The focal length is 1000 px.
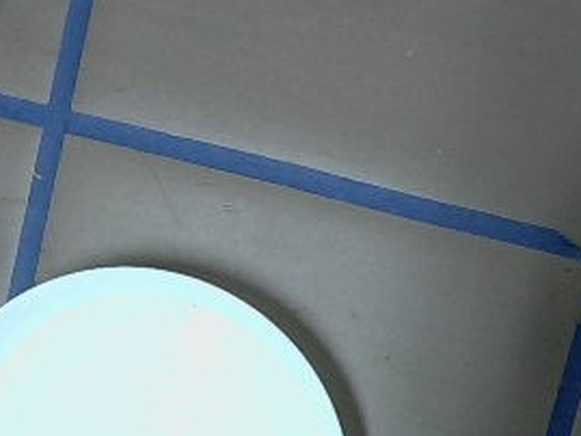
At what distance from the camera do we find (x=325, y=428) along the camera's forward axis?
408 millimetres

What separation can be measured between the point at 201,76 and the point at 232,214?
5.8 cm

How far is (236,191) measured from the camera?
42.3cm

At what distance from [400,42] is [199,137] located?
9.2cm

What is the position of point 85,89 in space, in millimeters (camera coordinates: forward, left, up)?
(433, 85, 53)

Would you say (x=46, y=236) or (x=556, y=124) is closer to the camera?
(x=556, y=124)

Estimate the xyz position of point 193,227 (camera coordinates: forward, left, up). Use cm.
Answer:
(42.6, 4.1, -0.4)

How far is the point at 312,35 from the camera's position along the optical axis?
416 mm

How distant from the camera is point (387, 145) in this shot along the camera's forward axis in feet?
1.348

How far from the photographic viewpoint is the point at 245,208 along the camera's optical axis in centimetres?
42.2

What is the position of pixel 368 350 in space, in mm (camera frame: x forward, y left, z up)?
(414, -32, -56)

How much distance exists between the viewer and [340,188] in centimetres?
41.5

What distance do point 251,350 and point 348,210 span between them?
7.1 cm

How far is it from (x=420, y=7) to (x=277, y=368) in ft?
0.520

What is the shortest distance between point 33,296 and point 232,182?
9.4 centimetres

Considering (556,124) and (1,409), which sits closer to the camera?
(556,124)

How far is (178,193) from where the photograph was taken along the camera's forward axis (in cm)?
42.7

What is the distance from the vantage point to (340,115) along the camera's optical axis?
0.414 m

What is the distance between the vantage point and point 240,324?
415mm

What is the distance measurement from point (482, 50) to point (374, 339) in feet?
0.414
